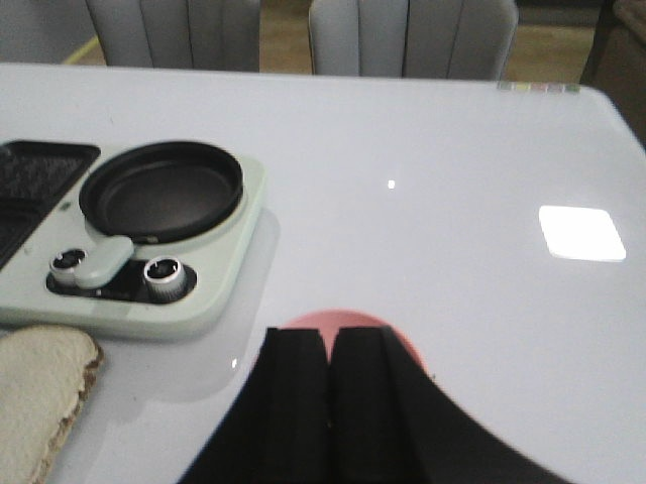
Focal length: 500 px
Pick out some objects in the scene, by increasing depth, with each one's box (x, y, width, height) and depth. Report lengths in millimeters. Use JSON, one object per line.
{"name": "bread slice", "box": [0, 326, 103, 158], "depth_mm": 401}
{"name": "pink plate", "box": [283, 309, 143, 61], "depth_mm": 419}
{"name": "black round pan", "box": [80, 142, 162, 102], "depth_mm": 549}
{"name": "gray chair", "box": [309, 0, 209, 80], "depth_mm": 1212}
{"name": "gray chair", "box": [86, 0, 174, 72], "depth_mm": 1445}

